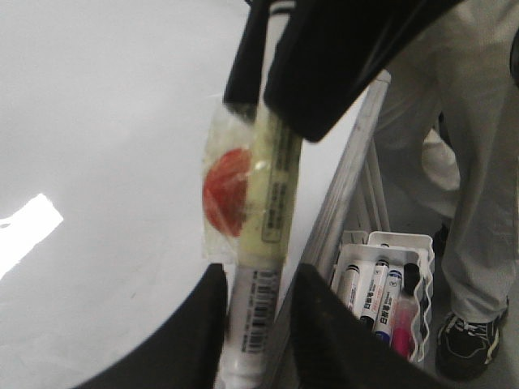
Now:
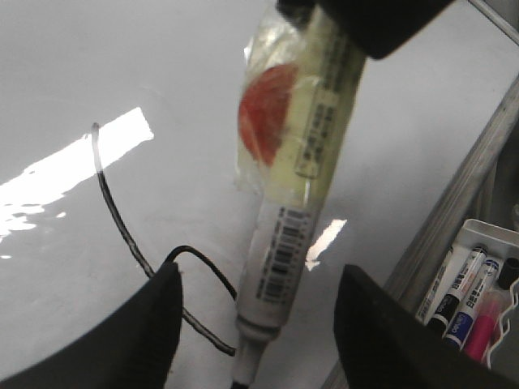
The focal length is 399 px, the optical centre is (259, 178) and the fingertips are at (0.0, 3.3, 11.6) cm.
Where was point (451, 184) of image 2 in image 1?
[321, 213]
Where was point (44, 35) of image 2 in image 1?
out of view
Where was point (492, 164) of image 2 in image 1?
[356, 183]
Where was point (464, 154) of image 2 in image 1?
[328, 181]
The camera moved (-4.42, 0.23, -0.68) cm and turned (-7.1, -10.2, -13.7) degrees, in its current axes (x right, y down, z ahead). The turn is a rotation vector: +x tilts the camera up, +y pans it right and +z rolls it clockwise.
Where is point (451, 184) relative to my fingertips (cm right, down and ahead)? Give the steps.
In image 1: (321, 213)
Lens distortion: small
With the camera's turn undone = (321, 213) rotated by (7.1, 10.2, 13.7) degrees = (391, 187)
Disparity in x = 391 - 451 = -60 px
Pixels from centre = 391 - 259 = 132 px
Depth = (focal length * move right - pixels from centre * move ahead) / disparity = (399 * (-4.42) - 132 * (-0.68)) / (-60) = (-1763.58 - (-89.76)) / (-60) = -1673.82 / (-60) = 27.9 cm
Right of the camera ~ 13.2 cm
Down from the camera ~ 0.4 cm
From the fingertips = (right, down, depth) - fingertips = (13.2, 0.4, 27.9) - (0.0, 3.3, 11.6) = (13.2, -2.9, 16.3) cm
Is that point where the fingertips would close? no
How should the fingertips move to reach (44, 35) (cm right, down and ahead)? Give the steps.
In image 1: out of view, so can't triangulate
Depth by eye ~ 21.3 cm
Right of the camera = (x - centre x) * depth / focal length = (44 - 259) * 21.3 / 399 = -11.5 cm
Down from the camera = (y - centre y) * depth / focal length = (35 - 178) * 21.3 / 399 = -7.6 cm
From the fingertips = (right, down, depth) - fingertips = (-11.5, -7.6, 21.3) - (0.0, 3.3, 11.6) = (-11.5, -10.9, 9.7) cm
Is that point where the fingertips would close? no
